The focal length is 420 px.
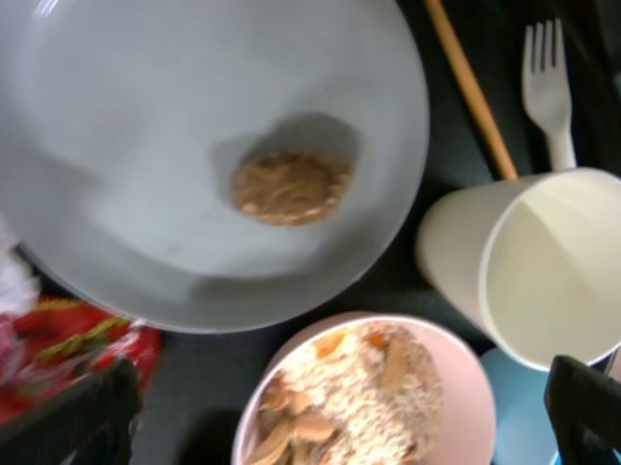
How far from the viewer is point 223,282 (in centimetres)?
20.7

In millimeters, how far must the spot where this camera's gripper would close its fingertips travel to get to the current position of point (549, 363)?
98

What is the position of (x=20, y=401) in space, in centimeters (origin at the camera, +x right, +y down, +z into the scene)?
(-10.7, 6.3, 16.5)

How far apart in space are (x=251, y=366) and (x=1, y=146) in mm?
143

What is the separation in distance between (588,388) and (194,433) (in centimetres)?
19.2

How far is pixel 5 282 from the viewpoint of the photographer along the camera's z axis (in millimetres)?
165

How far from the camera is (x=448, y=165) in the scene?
0.728ft

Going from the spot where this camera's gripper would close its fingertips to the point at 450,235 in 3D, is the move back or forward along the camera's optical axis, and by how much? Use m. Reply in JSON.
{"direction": "forward", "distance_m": 0.081}

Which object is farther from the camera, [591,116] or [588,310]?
[591,116]

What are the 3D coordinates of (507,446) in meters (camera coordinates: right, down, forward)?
(0.089, 0.097, 0.182)

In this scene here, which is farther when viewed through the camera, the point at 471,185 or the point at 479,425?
the point at 471,185

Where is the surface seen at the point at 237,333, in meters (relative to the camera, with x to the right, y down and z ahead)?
(-0.036, 0.051, 0.214)

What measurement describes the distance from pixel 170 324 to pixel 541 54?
0.754 feet

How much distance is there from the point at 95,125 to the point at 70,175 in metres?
0.02

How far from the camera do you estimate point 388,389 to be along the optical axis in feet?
0.67

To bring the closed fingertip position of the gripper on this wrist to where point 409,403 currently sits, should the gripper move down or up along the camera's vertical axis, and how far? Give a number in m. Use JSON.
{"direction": "down", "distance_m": 0.053}

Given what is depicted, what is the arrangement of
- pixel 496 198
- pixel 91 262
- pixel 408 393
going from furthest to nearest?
pixel 408 393, pixel 91 262, pixel 496 198

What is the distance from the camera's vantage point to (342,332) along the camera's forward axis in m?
0.20

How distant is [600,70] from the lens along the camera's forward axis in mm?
213

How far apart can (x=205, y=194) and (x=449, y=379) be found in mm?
152

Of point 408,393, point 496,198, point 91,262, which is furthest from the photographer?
point 408,393

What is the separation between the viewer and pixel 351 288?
0.22 metres

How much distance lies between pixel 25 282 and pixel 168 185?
0.07 meters

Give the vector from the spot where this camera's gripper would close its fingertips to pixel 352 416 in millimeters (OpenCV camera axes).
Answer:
(13, 54, 104)

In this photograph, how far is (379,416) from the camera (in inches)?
7.92

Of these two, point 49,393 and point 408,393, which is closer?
point 49,393

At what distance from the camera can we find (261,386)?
6.81 inches
